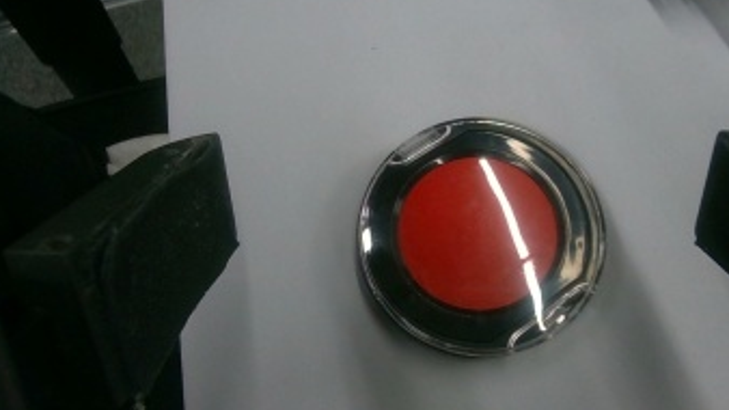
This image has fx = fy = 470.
Estimate how far from the lens the red button at (477, 231) is. In metres, please.
I'd say 0.118 metres.
How wide must the gripper open to fit around the red button at (477, 231) (metres)?
Around 0.040 metres, I'd say.
